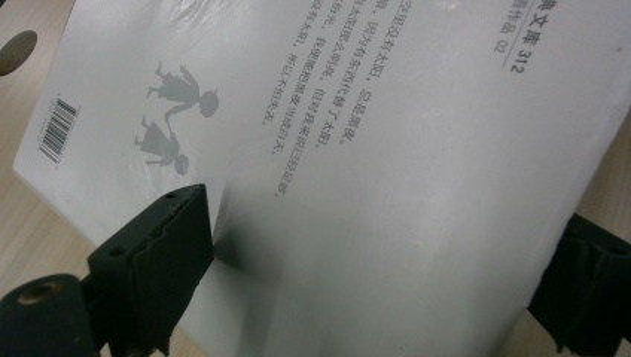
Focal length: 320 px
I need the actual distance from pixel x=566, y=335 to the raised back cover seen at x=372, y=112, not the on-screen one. Roughly 5.9 cm.
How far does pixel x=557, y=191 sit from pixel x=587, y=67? Roughly 2.5 cm.
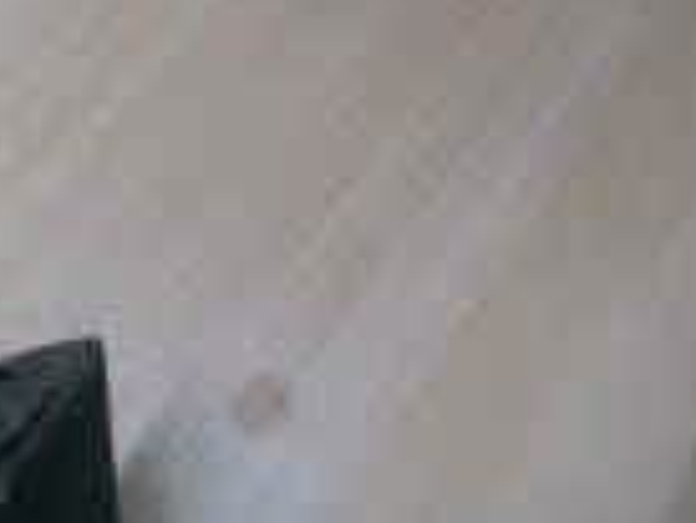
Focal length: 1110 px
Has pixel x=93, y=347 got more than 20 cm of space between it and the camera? No.
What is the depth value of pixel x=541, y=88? Roughly 13.2 cm.
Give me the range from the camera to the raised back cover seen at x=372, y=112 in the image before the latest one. Roughly 7.5 cm.
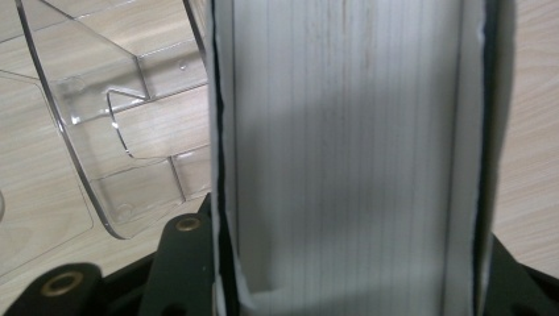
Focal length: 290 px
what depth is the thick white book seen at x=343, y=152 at Roughly 5.9 cm.
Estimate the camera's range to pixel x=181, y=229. Roughly 7.5 cm.
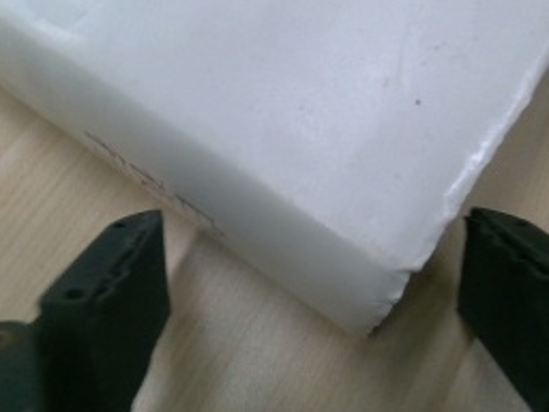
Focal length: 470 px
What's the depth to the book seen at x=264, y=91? Roughly 7.9 cm.
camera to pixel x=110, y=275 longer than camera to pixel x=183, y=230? No.
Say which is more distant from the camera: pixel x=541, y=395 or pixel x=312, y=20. Pixel x=312, y=20.
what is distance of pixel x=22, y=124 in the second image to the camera Roughly 13.0 cm.
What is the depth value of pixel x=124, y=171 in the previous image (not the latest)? Roughly 26.8 cm.
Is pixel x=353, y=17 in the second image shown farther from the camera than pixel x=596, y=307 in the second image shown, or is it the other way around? Pixel x=353, y=17 in the second image shown.
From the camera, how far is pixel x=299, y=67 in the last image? Roughly 9.0 cm.
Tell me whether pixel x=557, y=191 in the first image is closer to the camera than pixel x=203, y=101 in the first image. Yes.
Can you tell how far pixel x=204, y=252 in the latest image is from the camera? Roughly 11.3 cm.
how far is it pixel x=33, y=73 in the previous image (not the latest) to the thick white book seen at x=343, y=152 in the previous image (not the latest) Roughly 31.3 cm.
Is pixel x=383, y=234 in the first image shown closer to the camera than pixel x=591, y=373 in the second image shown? Yes.
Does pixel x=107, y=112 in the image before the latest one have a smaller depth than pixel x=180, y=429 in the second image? No.
